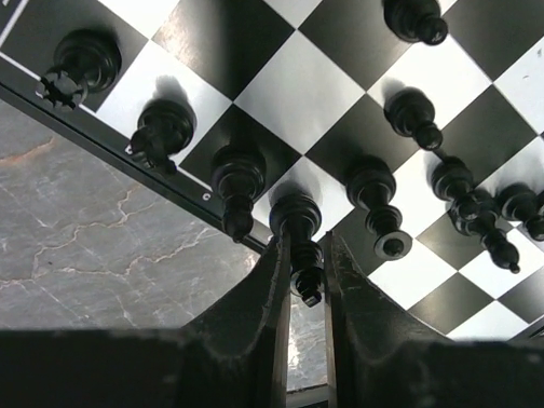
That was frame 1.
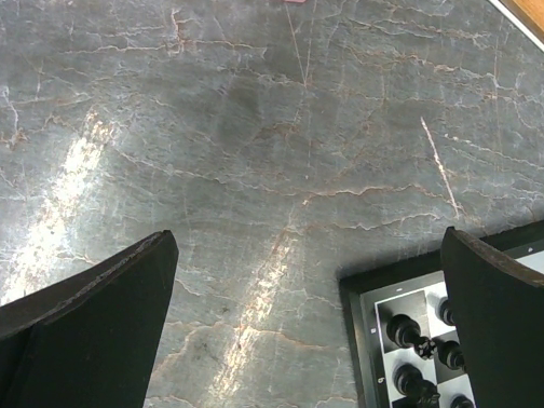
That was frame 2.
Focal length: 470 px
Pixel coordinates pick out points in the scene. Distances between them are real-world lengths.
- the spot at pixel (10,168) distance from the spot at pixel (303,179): 14.5 cm.
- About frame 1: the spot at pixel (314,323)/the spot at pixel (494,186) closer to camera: The spot at pixel (494,186).
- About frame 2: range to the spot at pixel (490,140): 28.6 cm.
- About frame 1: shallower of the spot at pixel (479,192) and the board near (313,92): The board near (313,92).
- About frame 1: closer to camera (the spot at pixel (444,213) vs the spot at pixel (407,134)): The spot at pixel (407,134).
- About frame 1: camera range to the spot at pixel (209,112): 15.7 cm.
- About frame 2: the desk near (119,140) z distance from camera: 23.9 cm.
